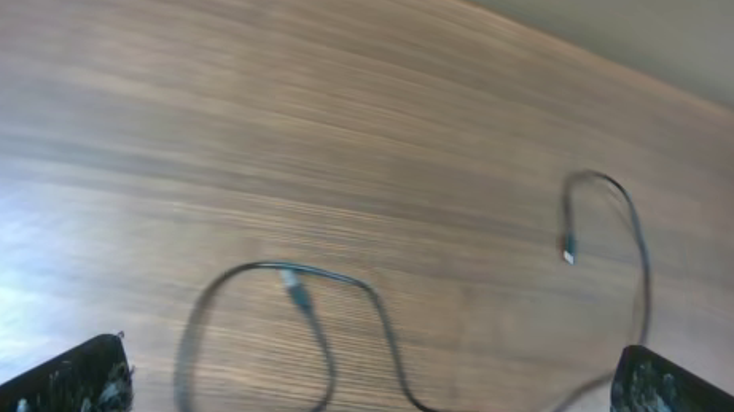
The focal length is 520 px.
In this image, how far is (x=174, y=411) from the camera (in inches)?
12.62

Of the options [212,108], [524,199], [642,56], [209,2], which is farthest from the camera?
[642,56]

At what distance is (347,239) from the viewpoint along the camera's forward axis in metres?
0.391

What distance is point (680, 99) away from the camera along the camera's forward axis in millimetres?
577

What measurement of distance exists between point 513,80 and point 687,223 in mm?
235

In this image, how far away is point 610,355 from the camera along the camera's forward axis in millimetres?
442

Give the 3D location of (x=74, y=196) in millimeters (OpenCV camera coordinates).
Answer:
(-189, -6, 335)

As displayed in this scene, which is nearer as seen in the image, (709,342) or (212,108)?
(212,108)

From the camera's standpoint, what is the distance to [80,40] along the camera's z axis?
0.365m

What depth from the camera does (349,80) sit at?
43.2 cm

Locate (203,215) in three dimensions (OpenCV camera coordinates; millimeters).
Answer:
(-113, 6, 360)

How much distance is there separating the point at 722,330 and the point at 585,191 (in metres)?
0.193

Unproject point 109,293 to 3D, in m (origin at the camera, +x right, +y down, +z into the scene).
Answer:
(-0.161, 0.054, 0.327)

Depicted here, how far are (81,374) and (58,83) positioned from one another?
0.336m

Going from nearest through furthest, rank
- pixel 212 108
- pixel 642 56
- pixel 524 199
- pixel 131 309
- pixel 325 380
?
pixel 131 309 < pixel 325 380 < pixel 212 108 < pixel 524 199 < pixel 642 56

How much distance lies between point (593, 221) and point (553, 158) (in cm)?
7.0

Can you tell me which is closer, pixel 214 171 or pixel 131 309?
pixel 131 309

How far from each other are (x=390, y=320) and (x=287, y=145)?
0.153 m

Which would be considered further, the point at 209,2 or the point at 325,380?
the point at 209,2

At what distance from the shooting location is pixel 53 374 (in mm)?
76

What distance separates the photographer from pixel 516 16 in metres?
0.525

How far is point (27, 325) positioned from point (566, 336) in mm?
388

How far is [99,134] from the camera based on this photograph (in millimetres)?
351
